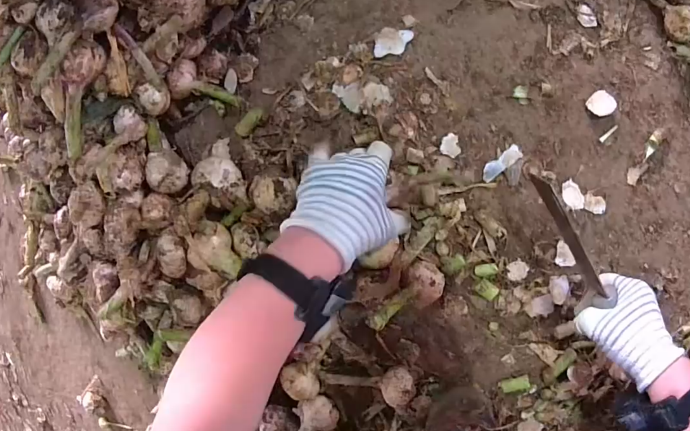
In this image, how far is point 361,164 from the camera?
354 mm

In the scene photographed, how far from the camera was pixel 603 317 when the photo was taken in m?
0.281

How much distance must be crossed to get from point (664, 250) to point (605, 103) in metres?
0.207

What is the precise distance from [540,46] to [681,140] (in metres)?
0.220

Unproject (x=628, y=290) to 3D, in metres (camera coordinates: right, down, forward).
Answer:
(0.246, 0.067, 0.284)

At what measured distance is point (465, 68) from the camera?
412 mm

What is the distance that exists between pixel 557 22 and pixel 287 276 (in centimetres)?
40.2

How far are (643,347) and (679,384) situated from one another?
49 millimetres

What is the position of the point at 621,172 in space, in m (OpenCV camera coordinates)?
(0.317, -0.054, 0.383)

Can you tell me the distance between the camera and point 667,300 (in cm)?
38.7

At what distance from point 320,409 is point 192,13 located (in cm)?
49.5

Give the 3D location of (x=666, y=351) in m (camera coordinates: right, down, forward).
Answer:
(0.263, 0.118, 0.241)

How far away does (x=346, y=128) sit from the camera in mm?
448

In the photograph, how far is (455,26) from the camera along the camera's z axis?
1.327ft

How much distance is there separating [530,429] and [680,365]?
10.60 inches

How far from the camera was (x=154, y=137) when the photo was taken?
43.3cm

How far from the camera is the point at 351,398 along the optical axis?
1.675 ft

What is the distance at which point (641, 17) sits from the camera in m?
0.352
